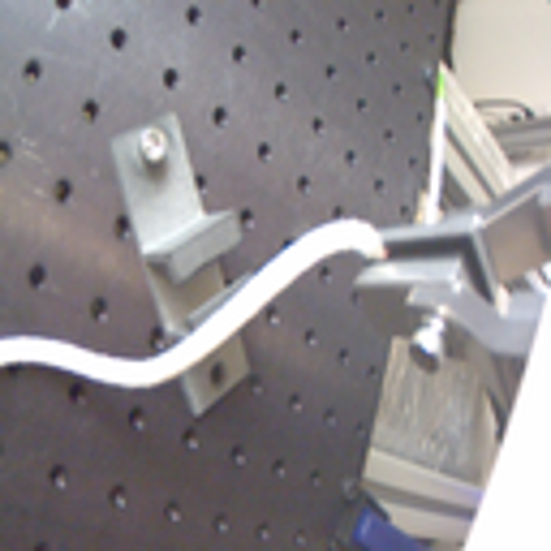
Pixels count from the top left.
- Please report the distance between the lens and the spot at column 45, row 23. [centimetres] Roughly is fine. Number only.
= 14
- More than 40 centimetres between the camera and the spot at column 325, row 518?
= No.
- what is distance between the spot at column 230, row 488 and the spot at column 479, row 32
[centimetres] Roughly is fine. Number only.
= 149
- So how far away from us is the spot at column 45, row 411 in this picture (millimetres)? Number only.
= 142
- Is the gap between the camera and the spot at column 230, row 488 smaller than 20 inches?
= Yes.
